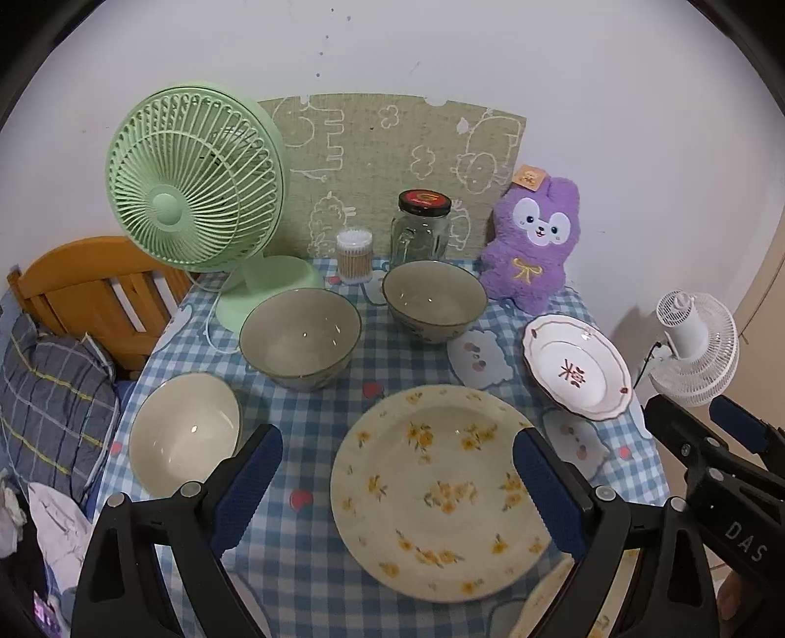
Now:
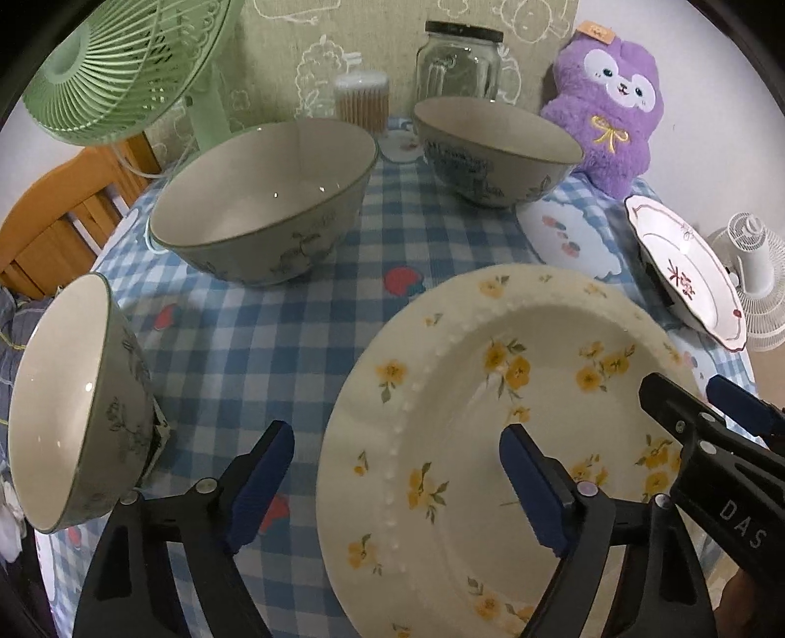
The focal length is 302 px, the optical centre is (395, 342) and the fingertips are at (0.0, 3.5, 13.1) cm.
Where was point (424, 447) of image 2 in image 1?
[377, 467]
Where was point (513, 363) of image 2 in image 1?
[423, 434]
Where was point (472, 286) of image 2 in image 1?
[403, 398]
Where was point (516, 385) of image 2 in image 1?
[424, 444]
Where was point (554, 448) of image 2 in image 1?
[445, 477]
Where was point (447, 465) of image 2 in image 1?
[387, 478]
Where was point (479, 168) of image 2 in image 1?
[416, 329]
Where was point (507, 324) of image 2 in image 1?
[419, 415]
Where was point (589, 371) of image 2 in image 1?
[469, 439]
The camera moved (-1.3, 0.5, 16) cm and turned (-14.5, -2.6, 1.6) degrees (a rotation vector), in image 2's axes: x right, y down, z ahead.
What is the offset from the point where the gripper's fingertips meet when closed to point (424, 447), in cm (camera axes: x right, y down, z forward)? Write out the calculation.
Same point in image 1: (377, 467)
Lens distortion: too large to triangulate
Depth ≈ 10.9 cm
Right of the camera = (x - centre x) * depth / focal length = (424 - 395) * 10.9 / 302 = 1.0 cm
Down from the camera = (y - centre y) * depth / focal length = (447 - 342) * 10.9 / 302 = 3.8 cm
From the fingertips = (right, down, depth) - fingertips = (1.0, 3.8, 10.9) - (0.0, 3.5, 13.1) = (1.0, 0.3, -2.2) cm
Between the fingers? yes
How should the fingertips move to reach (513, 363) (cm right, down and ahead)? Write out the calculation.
Same point in image 1: (423, 434)
Lens distortion: small
With the camera's turn undone = (423, 434) rotated by (14.5, 2.6, -1.6) degrees = (437, 354)
Shift in x = 437 - 513 = -76 px
Pixels from centre = 437 - 395 = 42 px
Depth = (focal length * move right - pixels from centre * move ahead) / shift = (302 * (-1.3) - 42 * 16) / (-76) = (-392.6 - 672) / (-76) = -1064.6 / (-76) = 14.0 cm
Right of the camera ≈ 5.8 cm
Down from the camera ≈ 1.0 cm
From the fingertips = (right, down, depth) - fingertips = (5.8, 1.0, 14.0) - (0.0, 3.5, 13.1) = (5.8, -2.5, 0.9) cm
Between the fingers? no
